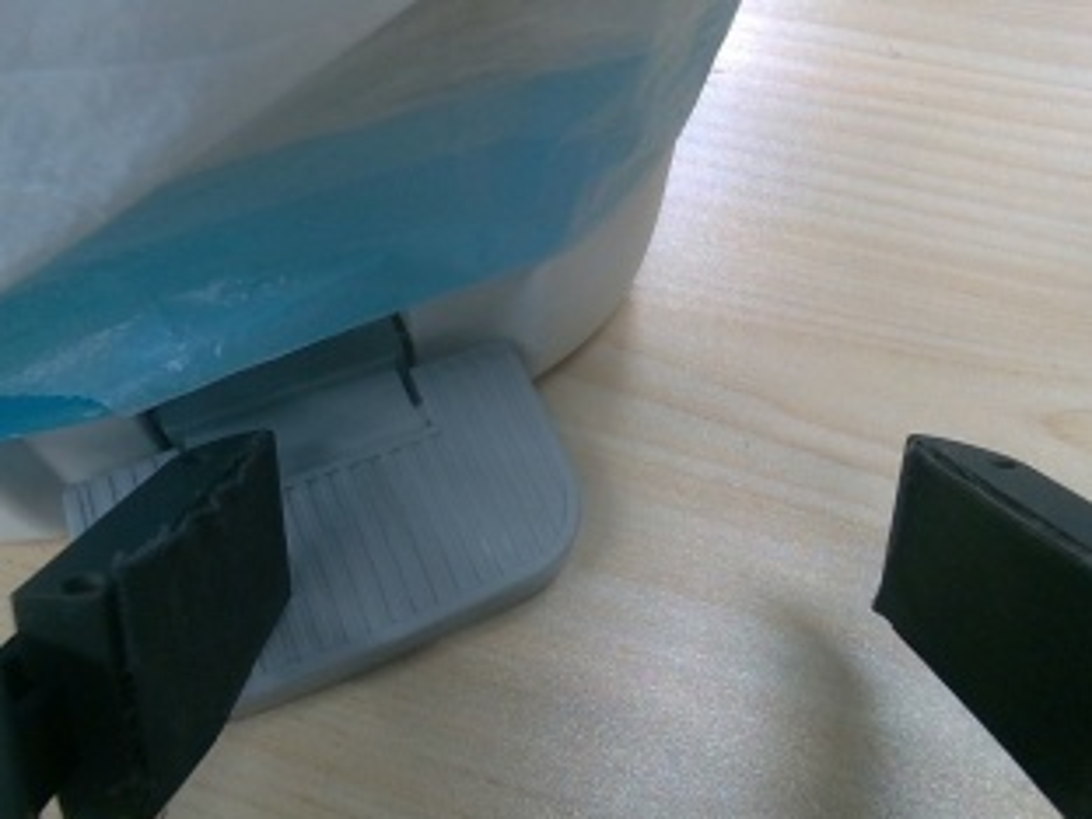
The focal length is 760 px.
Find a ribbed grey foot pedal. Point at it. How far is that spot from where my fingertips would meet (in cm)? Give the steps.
Where the fingertips would meet: pixel (576, 463), depth: about 11.2 cm
Ribbed grey foot pedal: pixel (432, 516), depth: about 11.3 cm
Forward = object depth - fingertip depth = 11.3 - 11.2 = 0.1 cm
Right of the fingertips: about -2.1 cm
Down from the fingertips: about 0.8 cm
Distance = sqrt(forward^2 + right^2 + down^2) = sqrt(0.1^2 + (-2.1)^2 + 0.8^2) = 2.2 cm
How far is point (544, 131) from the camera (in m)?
0.093
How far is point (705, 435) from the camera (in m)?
0.133
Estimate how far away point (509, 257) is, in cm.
10.7
